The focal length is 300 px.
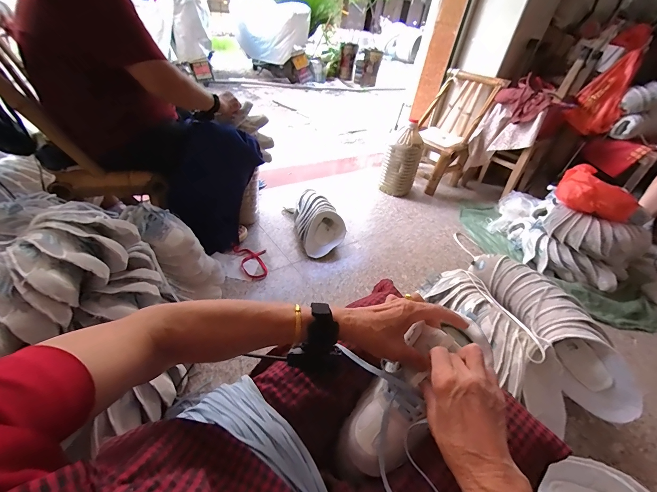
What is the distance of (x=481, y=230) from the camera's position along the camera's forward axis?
5.046 ft

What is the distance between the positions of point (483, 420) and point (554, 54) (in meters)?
2.25

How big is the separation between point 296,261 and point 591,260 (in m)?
1.21

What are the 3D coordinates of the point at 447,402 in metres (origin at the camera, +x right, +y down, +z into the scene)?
(0.120, 0.158, 0.304)

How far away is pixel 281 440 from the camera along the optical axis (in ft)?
1.17

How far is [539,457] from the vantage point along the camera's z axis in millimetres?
344

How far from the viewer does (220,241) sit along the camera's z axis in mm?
1299

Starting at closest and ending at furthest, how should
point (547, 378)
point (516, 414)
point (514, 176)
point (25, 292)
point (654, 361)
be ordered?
point (516, 414) → point (25, 292) → point (547, 378) → point (654, 361) → point (514, 176)

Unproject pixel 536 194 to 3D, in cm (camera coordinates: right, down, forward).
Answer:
(123.0, -30.5, 178.0)

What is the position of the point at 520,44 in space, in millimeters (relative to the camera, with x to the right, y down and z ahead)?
(1019, -1070, 1597)

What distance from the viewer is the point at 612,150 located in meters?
1.58

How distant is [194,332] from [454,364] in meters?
0.28

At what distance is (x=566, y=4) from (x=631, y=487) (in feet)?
7.73

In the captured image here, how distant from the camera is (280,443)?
354mm

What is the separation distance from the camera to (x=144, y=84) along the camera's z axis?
84.3 cm

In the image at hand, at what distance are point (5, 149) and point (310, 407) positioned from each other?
3.558 ft

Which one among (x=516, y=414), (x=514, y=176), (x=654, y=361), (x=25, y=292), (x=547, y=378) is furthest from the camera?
(x=514, y=176)

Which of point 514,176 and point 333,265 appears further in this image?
point 514,176

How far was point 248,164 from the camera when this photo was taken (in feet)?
3.73

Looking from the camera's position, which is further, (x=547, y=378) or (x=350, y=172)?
(x=350, y=172)

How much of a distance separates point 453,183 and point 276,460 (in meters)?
1.94

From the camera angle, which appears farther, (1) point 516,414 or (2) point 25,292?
(2) point 25,292

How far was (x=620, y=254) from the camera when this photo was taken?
1145 millimetres
